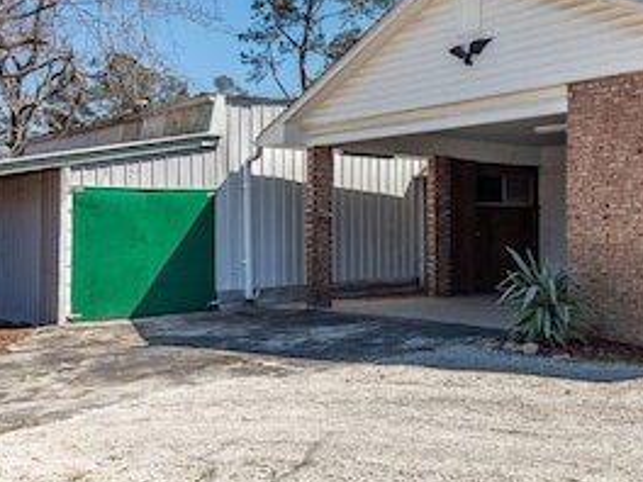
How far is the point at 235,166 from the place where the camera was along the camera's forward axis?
14976 millimetres

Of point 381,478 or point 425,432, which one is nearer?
point 381,478

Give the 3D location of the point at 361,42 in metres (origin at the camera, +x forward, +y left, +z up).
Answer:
(12.42, -0.67, 3.09)

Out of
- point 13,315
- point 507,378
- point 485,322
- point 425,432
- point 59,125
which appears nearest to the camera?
point 425,432

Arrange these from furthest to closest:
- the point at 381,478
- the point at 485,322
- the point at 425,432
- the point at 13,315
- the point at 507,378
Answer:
the point at 13,315
the point at 485,322
the point at 507,378
the point at 425,432
the point at 381,478

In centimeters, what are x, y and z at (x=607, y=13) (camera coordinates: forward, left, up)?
(900, -340, 272)

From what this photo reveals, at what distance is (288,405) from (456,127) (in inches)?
250

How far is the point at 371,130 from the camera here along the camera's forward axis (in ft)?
43.5

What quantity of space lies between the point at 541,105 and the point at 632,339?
3.33 metres

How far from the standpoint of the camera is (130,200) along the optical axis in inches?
538

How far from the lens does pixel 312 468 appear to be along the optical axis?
4.91 metres

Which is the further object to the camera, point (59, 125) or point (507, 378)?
point (59, 125)

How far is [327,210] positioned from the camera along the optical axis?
14.8m

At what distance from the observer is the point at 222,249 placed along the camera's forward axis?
14748 millimetres

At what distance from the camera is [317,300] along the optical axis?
1480 cm

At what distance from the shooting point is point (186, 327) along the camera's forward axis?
12.7 meters

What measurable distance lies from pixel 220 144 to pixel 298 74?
1687 cm

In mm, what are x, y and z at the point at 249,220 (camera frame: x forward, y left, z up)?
(14980, 1231, 382)

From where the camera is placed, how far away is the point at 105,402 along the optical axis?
7.39 meters

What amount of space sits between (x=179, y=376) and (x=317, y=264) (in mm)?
6407

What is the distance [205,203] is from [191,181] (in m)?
0.45

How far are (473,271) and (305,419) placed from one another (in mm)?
10840

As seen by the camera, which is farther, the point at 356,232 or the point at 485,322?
the point at 356,232
